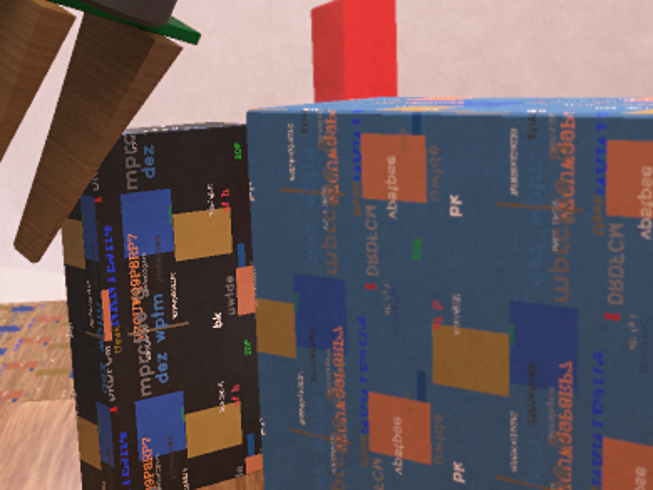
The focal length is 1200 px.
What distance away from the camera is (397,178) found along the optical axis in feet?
0.952

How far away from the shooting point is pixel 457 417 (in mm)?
289

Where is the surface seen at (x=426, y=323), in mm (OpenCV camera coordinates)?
(24, 19, 291)

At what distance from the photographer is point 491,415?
0.928 ft

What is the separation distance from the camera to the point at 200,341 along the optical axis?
2.050 ft

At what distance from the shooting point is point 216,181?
0.621m

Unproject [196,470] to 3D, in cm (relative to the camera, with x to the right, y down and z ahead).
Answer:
(-6.9, 12.0, 63.2)

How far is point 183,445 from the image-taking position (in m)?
0.625

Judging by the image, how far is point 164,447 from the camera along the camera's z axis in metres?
0.619

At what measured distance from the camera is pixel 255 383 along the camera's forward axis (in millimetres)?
649

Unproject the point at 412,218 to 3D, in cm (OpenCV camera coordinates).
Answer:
(2.1, -0.6, 28.9)

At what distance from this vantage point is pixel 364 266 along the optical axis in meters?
0.301
